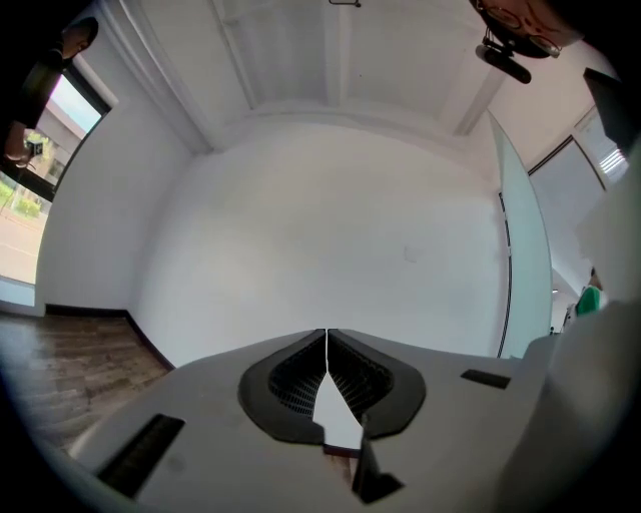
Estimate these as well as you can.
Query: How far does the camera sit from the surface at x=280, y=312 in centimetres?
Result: The camera is 78.7 cm from the surface at x=280, y=312.
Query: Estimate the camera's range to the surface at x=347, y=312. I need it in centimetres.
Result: 77.9 cm, roughly.
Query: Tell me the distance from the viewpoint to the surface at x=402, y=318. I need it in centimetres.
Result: Approximately 76.1 cm.
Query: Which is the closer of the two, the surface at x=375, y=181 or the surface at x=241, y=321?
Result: The surface at x=241, y=321, I think.
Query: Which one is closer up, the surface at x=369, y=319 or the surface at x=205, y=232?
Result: The surface at x=369, y=319 is closer to the camera.
